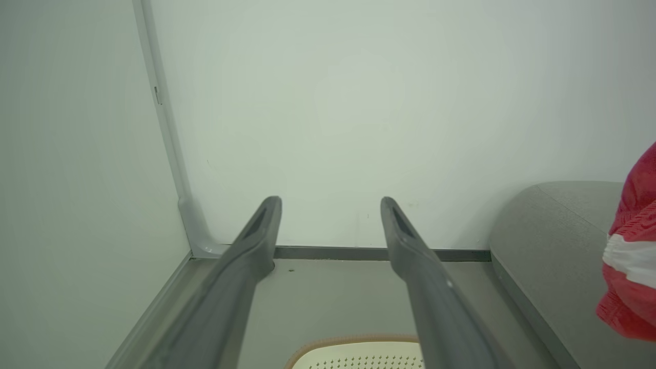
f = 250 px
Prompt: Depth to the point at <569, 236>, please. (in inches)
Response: 19.6 in, roughly.

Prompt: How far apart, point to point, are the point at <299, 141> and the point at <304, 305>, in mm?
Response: I get 447 mm.

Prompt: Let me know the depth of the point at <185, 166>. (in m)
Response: 0.681 m, roughly.

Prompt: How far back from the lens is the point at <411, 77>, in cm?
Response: Approximately 57.1 cm.

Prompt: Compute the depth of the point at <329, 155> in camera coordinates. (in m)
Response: About 0.667 m from the camera.

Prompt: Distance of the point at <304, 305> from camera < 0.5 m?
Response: no

